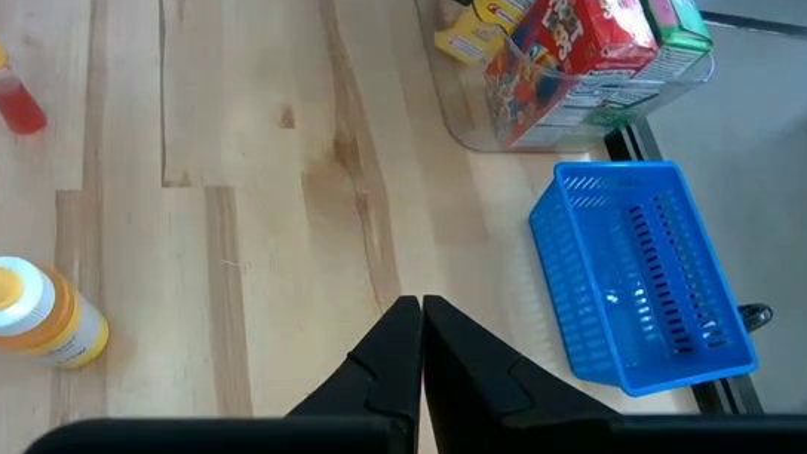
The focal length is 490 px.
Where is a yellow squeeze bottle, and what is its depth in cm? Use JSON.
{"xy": [17, 300], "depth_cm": 17.3}
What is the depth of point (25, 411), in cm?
24.0
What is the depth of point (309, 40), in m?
0.375
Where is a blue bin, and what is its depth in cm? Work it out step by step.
Position in the image: (656, 339)
Endpoints: (552, 296), (712, 251)
Size in pixels = √((712 - 552)² + (296 - 251)²) = 166 px
Physical size ≈ 11.5 cm
Distance = focal length · physical size / size in pixels = 490 · 11.5 / 166 = 33.9 cm
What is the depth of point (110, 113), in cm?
30.8
